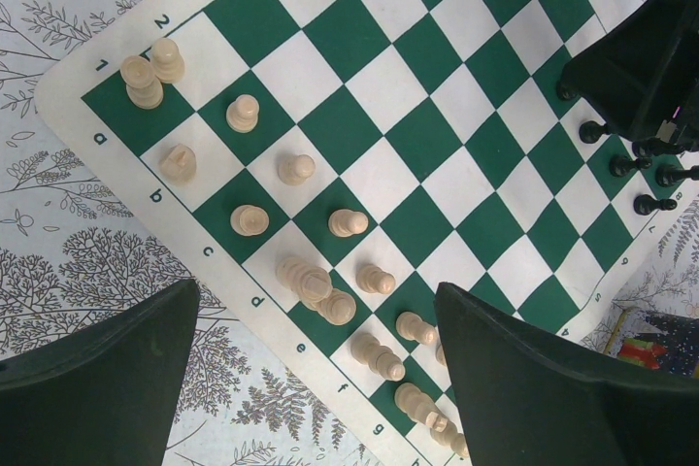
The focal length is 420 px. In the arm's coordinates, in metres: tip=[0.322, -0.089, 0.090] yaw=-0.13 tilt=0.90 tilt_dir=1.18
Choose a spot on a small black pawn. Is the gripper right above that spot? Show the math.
Small black pawn: at (647, 204)
Going straight down, the gripper lands at: (285, 275)
Error right in the image ≈ 0.277 m
Error up in the image ≈ 0.043 m
Image right, in the arm's axes = (cos(yaw), sin(yaw)) = (cos(-0.13), sin(-0.13)) = (0.992, -0.130)
Image up, in the arm's axes = (-sin(yaw), cos(yaw)) = (0.130, 0.992)
Move = error right * image right + error up * image up = 0.277 * (0.992, -0.130) + 0.043 * (0.130, 0.992) = (0.280, 0.007) m
New position = tip + move = (0.322, -0.089) + (0.280, 0.007) = (0.602, -0.082) m
Length of the move = sqrt(0.280^2 + 0.007^2) = 0.280 m
Lined up (within 0.02 m)? 0.280 >= 0.02, so no
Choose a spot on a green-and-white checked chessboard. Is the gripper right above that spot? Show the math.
Green-and-white checked chessboard: at (400, 86)
Going straight down, the gripper lands at: (285, 275)
Error right in the image ≈ 0.075 m
Error up in the image ≈ 0.108 m
Image right, in the arm's axes = (cos(yaw), sin(yaw)) = (cos(-0.13), sin(-0.13)) = (0.992, -0.130)
Image up, in the arm's axes = (-sin(yaw), cos(yaw)) = (0.130, 0.992)
Move = error right * image right + error up * image up = 0.075 * (0.992, -0.130) + 0.108 * (0.130, 0.992) = (0.088, 0.097) m
New position = tip + move = (0.322, -0.089) + (0.088, 0.097) = (0.410, 0.008) m
Length of the move = sqrt(0.088^2 + 0.097^2) = 0.131 m
Lined up (within 0.02 m)? 0.131 >= 0.02, so no
